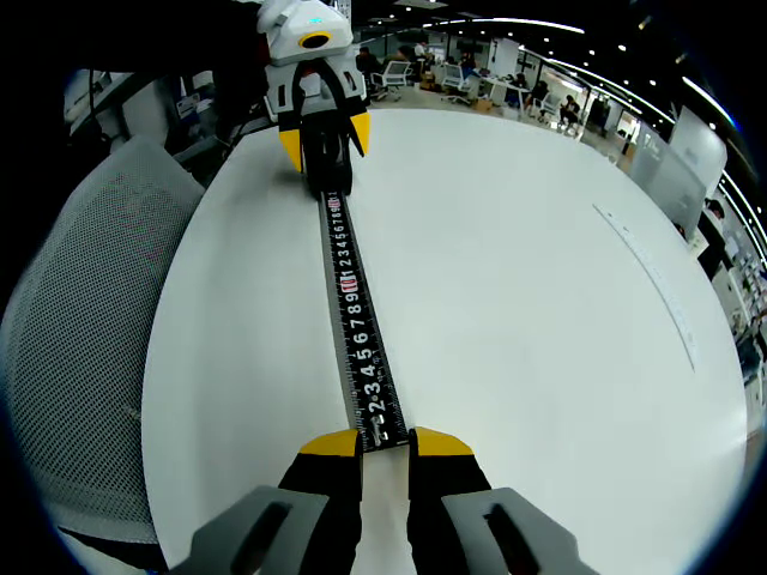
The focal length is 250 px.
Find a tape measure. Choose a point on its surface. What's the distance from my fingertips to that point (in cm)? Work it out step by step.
Where the fingertips would meet: at (394, 420), depth ≈ 12.5 cm
Tape measure: at (363, 365), depth ≈ 13.9 cm
Ahead = object depth - fingertip depth = 13.9 - 12.5 = 1.4 cm
Right of the fingertips ≈ -1.7 cm
Down from the fingertips ≈ -2.7 cm
Total distance = √(ahead² + right² + down²) = √(1.4² + (-1.7)² + (-2.7)²) = 3.5 cm
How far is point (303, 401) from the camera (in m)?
0.134
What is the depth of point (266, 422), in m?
0.125
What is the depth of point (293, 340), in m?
0.154
